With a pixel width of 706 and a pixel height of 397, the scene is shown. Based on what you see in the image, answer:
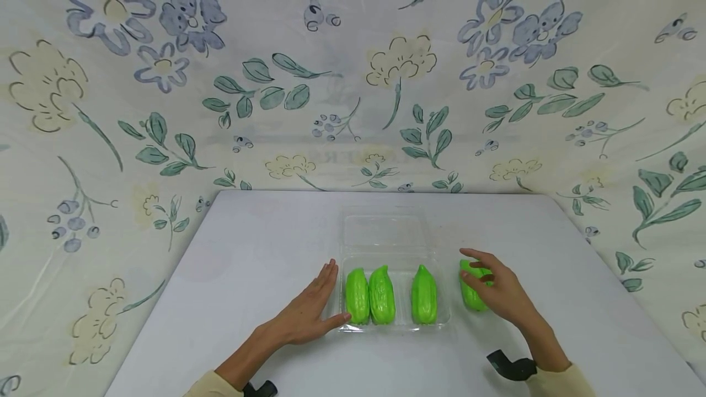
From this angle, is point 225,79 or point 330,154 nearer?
point 225,79

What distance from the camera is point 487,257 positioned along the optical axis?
0.443 m

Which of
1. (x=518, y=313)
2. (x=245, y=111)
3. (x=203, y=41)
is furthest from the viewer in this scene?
(x=245, y=111)

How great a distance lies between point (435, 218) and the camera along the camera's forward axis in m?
0.710

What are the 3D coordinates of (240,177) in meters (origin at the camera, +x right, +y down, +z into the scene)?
(-0.333, -0.065, 0.729)

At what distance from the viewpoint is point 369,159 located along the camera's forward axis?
2.214ft

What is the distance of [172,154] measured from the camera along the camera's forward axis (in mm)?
573

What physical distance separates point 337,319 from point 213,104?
53.8 cm

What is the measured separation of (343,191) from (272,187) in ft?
0.668

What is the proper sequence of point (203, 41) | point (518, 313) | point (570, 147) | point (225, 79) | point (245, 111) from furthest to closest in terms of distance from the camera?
1. point (570, 147)
2. point (245, 111)
3. point (225, 79)
4. point (203, 41)
5. point (518, 313)

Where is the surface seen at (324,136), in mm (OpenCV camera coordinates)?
(-84, -166, 623)

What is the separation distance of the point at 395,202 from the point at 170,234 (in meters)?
0.558

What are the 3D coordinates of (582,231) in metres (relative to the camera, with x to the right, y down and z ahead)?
(0.566, 0.093, 0.668)

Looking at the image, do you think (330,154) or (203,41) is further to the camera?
(330,154)

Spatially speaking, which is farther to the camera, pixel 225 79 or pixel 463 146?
pixel 463 146

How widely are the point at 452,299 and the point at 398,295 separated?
0.355ft

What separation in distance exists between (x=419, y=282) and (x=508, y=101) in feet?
1.532

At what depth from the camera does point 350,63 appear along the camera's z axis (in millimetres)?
496

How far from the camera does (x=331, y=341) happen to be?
48.0 cm

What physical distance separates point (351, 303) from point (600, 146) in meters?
0.681

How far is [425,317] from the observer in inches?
18.73

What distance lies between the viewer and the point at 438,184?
76.7 cm

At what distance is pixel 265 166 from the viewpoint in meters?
0.697
